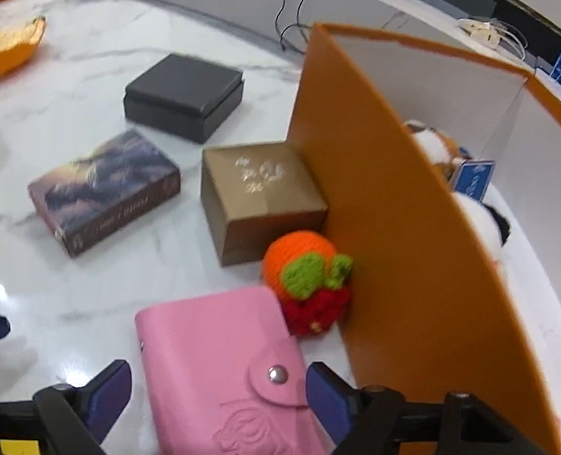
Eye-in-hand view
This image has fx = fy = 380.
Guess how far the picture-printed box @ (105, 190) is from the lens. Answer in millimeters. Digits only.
217
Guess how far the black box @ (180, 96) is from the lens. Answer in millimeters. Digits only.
272
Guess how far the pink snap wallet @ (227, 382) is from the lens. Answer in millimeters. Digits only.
165
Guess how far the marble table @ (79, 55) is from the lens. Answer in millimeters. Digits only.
361
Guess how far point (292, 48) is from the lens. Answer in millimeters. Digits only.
1278
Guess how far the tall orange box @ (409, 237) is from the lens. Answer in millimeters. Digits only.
149
